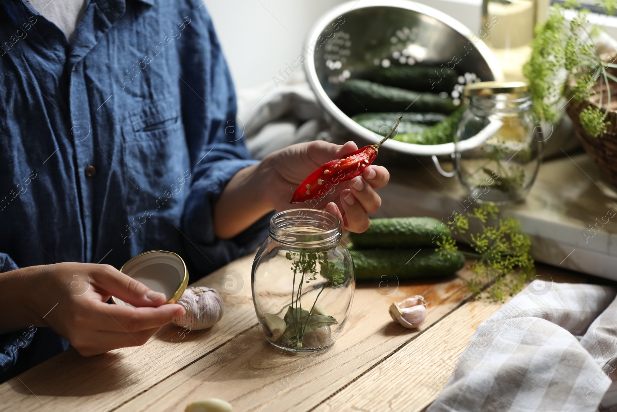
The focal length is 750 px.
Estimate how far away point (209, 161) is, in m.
0.877
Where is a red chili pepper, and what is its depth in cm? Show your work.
Position in the image: (338, 172)
Edge pixels: (290, 201), (402, 117)
Span in pixels = √((402 - 290)² + (201 - 117)²) = 140 px
Physical span ≈ 12.6 cm
Distance = focal length × physical span / span in pixels = 750 × 12.6 / 140 = 67.5 cm
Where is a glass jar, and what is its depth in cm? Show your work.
Position in the image: (303, 280)
Edge pixels: (300, 351), (305, 209)
Span in pixels = √((305 - 300)² + (351 - 209)²) = 142 px
Physical span ≈ 12.3 cm
Distance = focal length × physical span / span in pixels = 750 × 12.3 / 142 = 65.0 cm
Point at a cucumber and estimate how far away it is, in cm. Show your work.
Position in the image: (387, 99)
Edge pixels: (338, 95), (455, 107)
Span in pixels = √((455 - 338)² + (107 - 95)²) = 118 px
Physical span ≈ 15.9 cm
Distance = focal length × physical span / span in pixels = 750 × 15.9 / 118 = 101.1 cm
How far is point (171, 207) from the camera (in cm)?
83.9
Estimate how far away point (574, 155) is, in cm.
96.8
